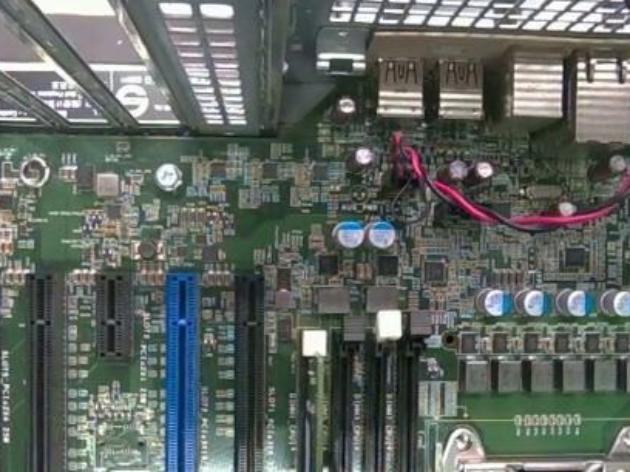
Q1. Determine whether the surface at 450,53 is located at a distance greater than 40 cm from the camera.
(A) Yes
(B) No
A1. (B) No

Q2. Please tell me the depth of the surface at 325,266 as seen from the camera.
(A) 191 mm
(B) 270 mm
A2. (A) 191 mm

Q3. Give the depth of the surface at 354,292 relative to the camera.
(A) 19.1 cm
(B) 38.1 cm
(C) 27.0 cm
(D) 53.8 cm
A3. (A) 19.1 cm

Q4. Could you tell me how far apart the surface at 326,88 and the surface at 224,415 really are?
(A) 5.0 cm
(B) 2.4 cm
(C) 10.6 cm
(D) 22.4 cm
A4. (C) 10.6 cm

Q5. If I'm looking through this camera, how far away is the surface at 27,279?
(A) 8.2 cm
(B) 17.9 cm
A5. (B) 17.9 cm

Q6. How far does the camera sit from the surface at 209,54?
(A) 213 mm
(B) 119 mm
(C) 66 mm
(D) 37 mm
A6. (B) 119 mm

